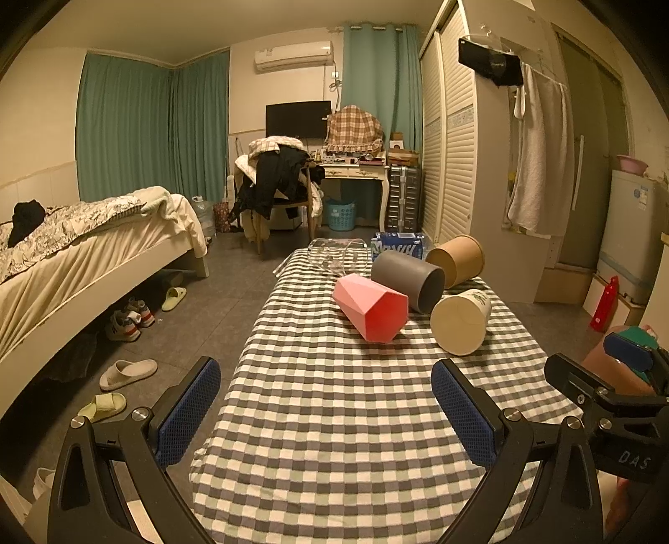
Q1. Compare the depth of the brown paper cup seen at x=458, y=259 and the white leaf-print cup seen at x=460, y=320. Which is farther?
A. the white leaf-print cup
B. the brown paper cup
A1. B.

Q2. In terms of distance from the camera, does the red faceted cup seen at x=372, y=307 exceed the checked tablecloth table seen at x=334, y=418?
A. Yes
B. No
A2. A.

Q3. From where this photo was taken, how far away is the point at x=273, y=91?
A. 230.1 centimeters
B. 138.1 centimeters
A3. A.

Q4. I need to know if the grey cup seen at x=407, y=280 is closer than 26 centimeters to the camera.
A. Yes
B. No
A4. B.

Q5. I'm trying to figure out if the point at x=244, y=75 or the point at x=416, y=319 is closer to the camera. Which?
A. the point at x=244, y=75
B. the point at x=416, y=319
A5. B.

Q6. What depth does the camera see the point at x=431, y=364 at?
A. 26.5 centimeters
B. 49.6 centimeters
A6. A.

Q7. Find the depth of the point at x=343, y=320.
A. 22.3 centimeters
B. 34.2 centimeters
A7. B.

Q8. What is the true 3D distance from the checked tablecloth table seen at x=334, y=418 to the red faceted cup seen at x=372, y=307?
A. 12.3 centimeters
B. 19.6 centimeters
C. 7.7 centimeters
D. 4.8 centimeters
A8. A.

